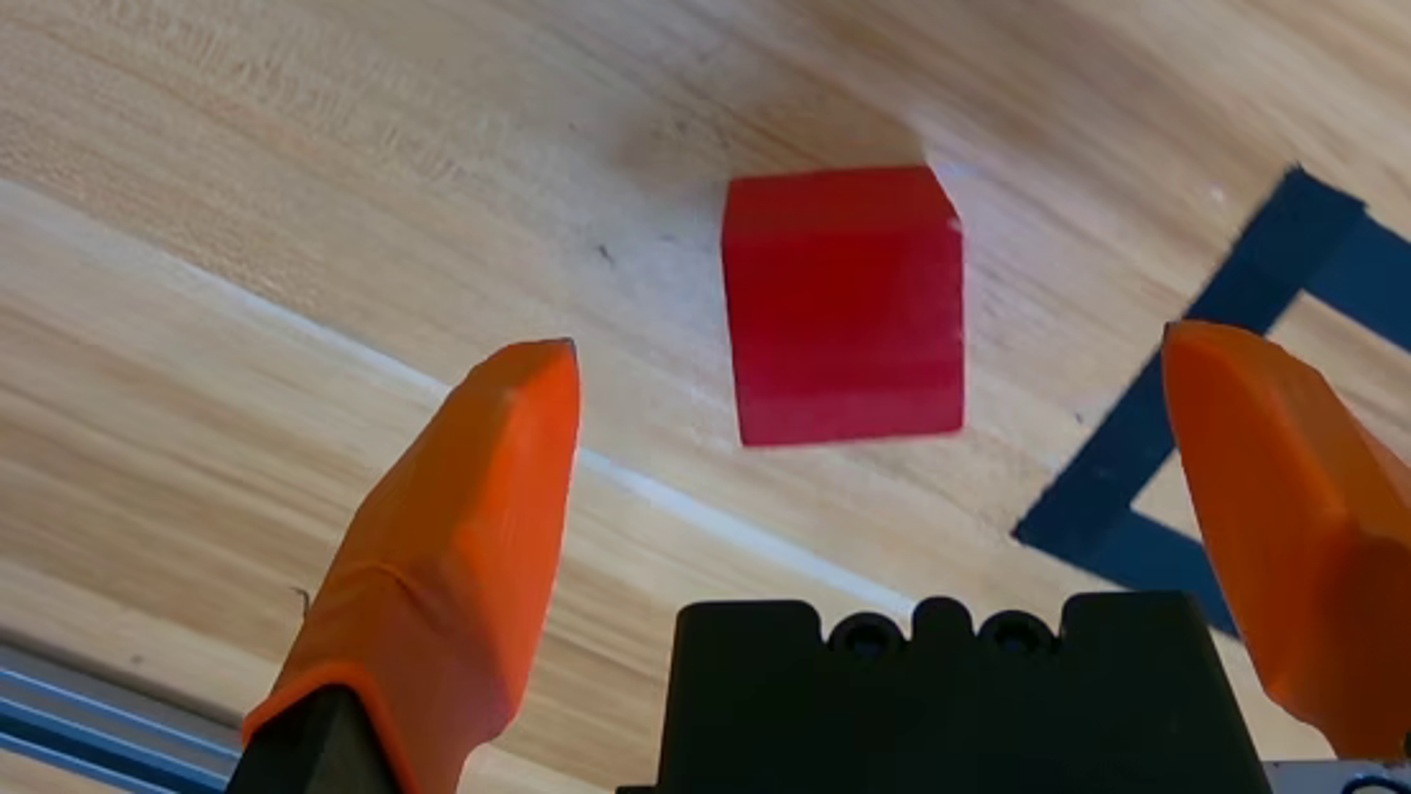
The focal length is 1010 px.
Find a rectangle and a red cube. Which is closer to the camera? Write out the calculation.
Rectangle: pixel (1379, 282), depth ≈ 21.5 cm
Red cube: pixel (843, 307), depth ≈ 16.9 cm
Compare the depths: 16.9 < 21.5
Answer: red cube
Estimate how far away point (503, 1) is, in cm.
18.7
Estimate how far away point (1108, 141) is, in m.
0.20
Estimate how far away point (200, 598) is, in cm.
23.7
